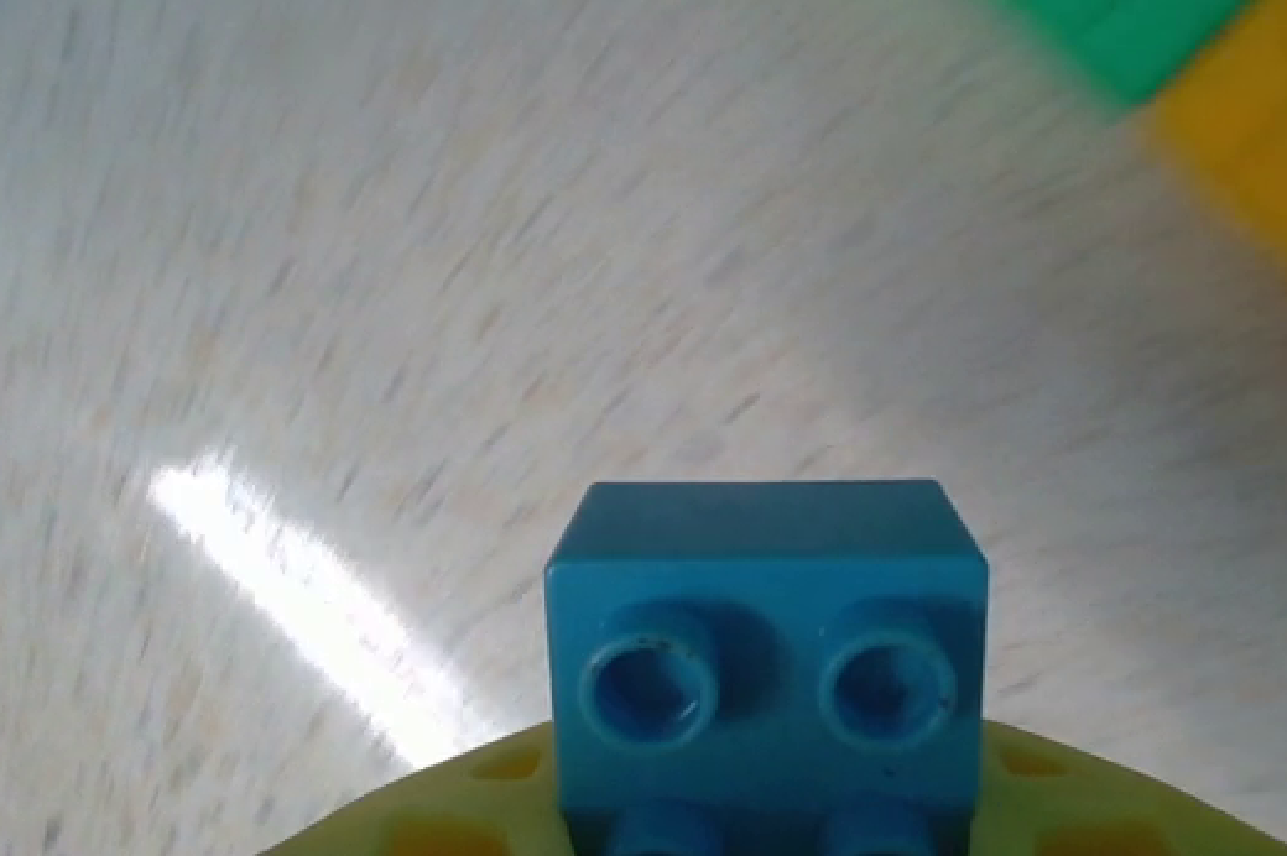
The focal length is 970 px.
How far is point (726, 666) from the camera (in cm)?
6.9
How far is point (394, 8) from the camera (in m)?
0.208
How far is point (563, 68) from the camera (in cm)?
20.5
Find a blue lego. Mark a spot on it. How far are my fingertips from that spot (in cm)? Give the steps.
Where the fingertips would meet: at (777, 775), depth ≈ 9.3 cm
Blue lego: at (768, 646), depth ≈ 6.9 cm
Forward = object depth - fingertip depth = 6.9 - 9.3 = -2.4 cm
Right of the fingertips ≈ -0.1 cm
Down from the fingertips ≈ -1.8 cm
Distance = sqrt(forward^2 + right^2 + down^2) = sqrt((-2.4)^2 + (-0.1)^2 + (-1.8)^2) = 3.0 cm
